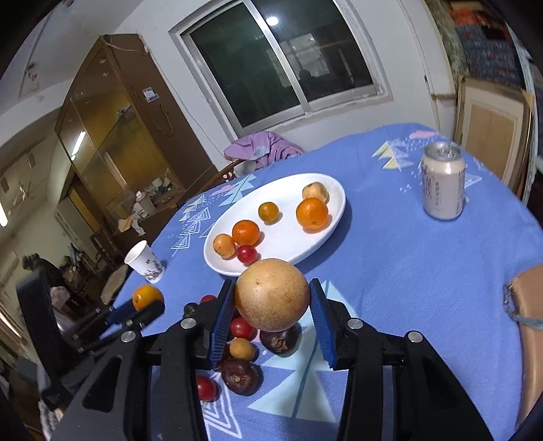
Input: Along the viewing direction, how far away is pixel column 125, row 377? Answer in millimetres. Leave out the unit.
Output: 42
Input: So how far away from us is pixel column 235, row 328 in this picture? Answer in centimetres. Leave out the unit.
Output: 21.8
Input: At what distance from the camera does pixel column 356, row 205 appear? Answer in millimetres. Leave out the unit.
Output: 321
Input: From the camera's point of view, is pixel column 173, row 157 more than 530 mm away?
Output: Yes
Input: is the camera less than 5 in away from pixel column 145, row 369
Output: Yes
